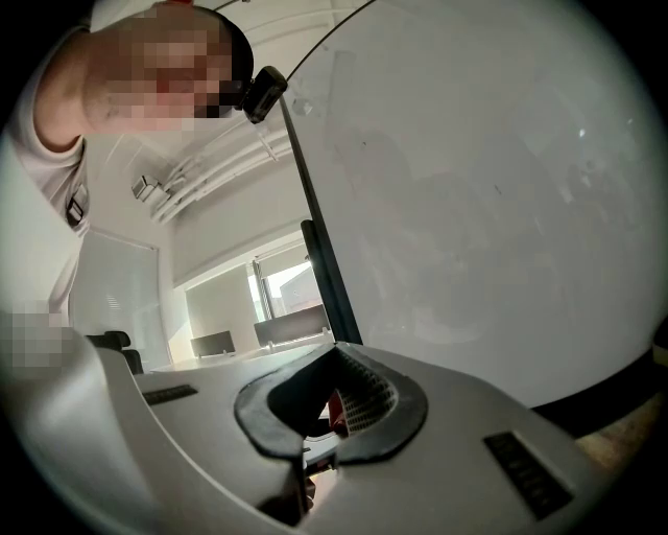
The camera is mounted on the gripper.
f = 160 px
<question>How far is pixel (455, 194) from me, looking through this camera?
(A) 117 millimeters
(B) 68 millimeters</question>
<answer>A</answer>
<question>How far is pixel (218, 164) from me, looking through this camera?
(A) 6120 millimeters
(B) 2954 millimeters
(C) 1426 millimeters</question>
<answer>C</answer>
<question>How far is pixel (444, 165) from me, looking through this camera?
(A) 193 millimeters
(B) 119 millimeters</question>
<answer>B</answer>
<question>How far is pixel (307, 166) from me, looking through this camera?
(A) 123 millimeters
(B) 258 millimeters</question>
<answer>B</answer>
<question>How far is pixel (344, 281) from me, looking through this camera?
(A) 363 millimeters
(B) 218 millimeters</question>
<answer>B</answer>
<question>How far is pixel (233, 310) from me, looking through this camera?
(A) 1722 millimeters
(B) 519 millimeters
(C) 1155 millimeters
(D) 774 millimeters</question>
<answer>A</answer>
